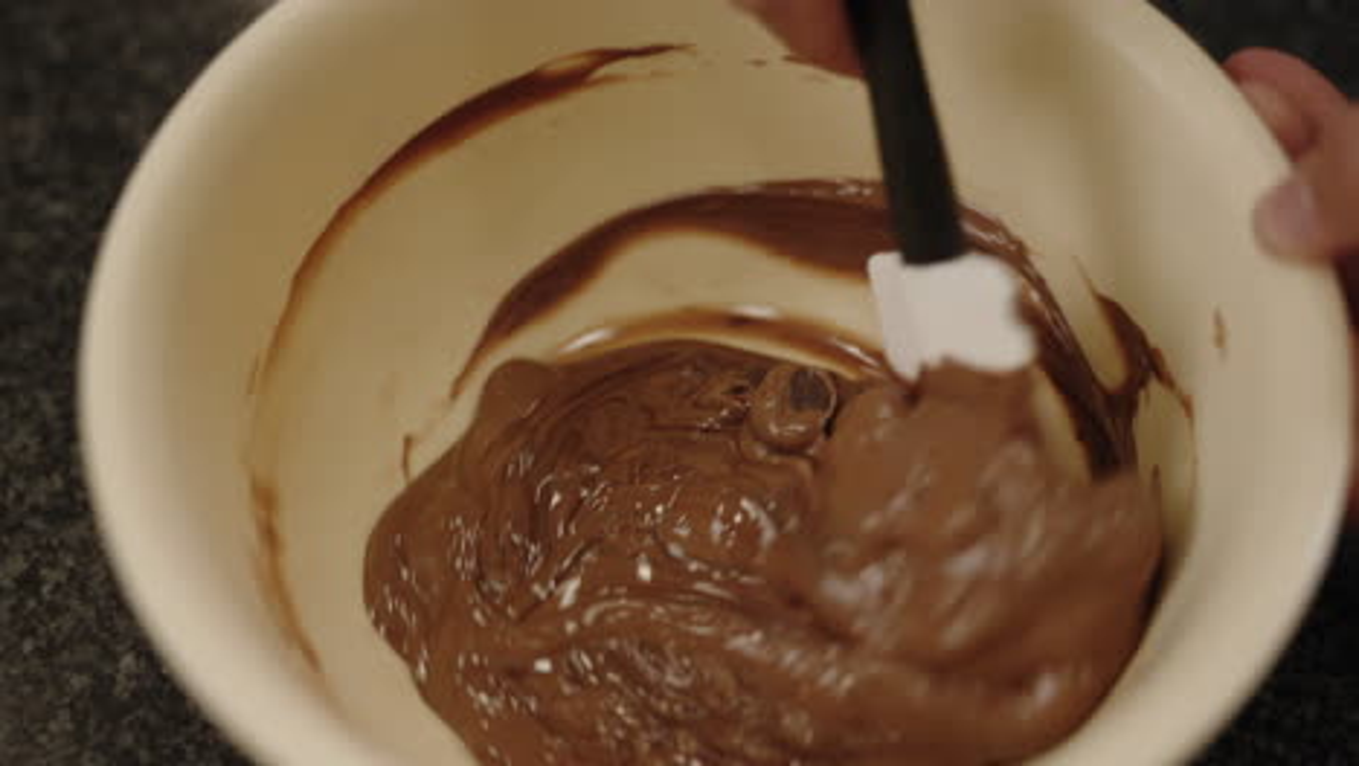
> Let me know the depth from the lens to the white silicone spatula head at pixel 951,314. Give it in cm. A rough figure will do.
About 55 cm from the camera.
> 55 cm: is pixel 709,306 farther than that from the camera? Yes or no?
yes
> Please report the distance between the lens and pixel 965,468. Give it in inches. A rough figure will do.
About 21 in from the camera.
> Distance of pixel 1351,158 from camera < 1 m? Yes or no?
yes
